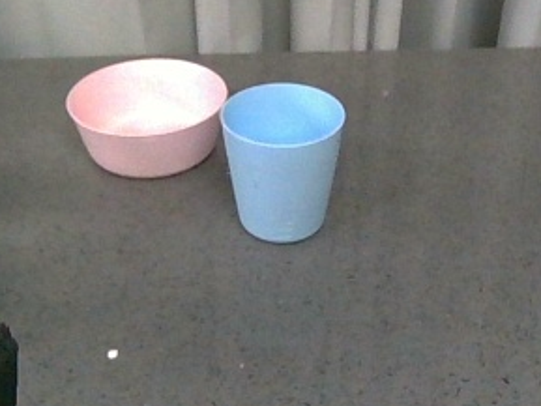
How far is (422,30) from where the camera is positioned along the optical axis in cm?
74.1

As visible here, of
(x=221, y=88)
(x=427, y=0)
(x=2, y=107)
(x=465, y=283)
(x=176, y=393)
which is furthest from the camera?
(x=427, y=0)

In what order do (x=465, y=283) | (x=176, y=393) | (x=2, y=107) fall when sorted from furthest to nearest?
1. (x=2, y=107)
2. (x=465, y=283)
3. (x=176, y=393)

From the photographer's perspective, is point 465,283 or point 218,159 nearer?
point 465,283

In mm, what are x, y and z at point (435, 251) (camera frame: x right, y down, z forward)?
(105, 31, 479)

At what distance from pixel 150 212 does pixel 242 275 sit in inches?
3.60

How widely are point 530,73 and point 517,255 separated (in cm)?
27.6

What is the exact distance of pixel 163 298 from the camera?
44.5 cm

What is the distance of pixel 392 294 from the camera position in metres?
0.447

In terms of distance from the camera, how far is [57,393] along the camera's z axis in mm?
386

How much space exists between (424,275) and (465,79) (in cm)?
28.2

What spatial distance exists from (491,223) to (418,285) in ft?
0.278

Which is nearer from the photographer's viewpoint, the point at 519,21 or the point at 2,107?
the point at 2,107

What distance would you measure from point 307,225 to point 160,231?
0.099 meters

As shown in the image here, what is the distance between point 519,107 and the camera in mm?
636

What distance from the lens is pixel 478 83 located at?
2.206ft

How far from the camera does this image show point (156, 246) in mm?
484

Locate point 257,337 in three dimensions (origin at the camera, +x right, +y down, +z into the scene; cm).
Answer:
(-0.7, 7.5, 41.8)

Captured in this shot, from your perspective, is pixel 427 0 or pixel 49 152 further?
pixel 427 0

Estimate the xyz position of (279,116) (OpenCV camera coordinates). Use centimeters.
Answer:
(0.6, -5.8, 49.5)

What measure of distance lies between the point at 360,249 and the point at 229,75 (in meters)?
0.270

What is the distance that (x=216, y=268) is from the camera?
0.465 m

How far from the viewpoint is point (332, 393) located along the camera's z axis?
38.7 centimetres
